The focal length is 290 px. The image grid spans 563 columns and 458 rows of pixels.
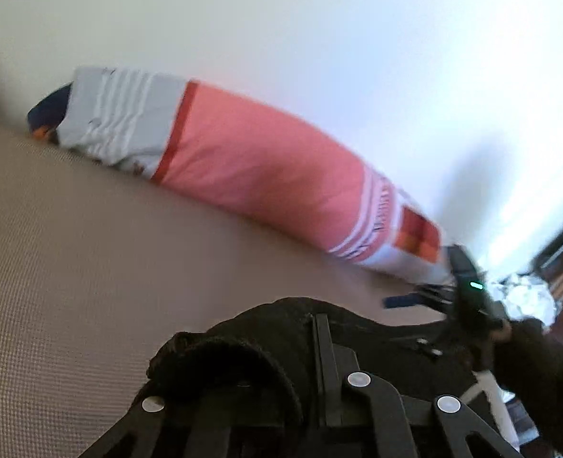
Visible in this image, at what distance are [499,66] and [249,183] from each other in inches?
22.54

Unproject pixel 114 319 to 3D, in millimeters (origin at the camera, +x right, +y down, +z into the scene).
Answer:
(-140, 72, 207)

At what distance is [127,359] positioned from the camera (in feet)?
0.63

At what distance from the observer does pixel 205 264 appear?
32.2 centimetres

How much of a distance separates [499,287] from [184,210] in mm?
1527

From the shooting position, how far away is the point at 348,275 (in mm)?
517

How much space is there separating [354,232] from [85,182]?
0.41m

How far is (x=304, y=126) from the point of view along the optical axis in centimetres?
43.7

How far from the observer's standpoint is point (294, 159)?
41.5 cm

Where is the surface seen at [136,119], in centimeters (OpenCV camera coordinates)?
(-18.4, -13.9, 32.0)

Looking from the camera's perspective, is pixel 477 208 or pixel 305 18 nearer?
pixel 305 18

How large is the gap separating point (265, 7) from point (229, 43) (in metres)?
0.07

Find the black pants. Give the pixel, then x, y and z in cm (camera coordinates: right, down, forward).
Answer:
(250, 351), at (-0.9, 3.5, 7.8)

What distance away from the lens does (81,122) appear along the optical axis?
0.975ft

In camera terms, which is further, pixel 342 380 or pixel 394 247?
pixel 394 247

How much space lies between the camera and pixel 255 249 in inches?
15.80

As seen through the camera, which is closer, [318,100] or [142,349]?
[142,349]

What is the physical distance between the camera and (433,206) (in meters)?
0.66
